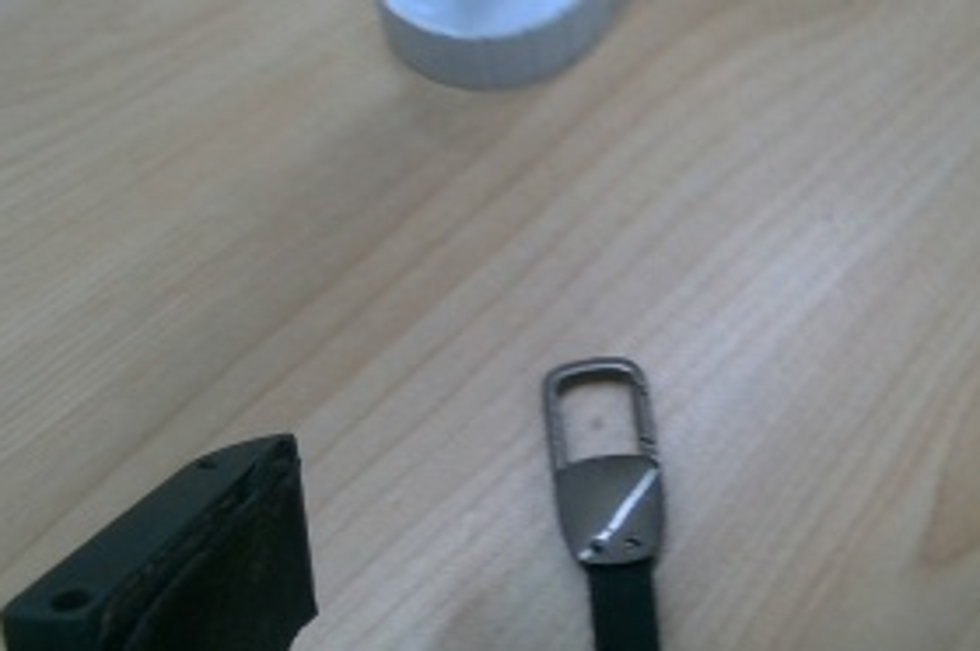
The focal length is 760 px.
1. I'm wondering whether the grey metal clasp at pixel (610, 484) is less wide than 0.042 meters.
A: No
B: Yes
B
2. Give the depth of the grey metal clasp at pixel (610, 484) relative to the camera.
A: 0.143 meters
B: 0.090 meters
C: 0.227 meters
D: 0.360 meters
A
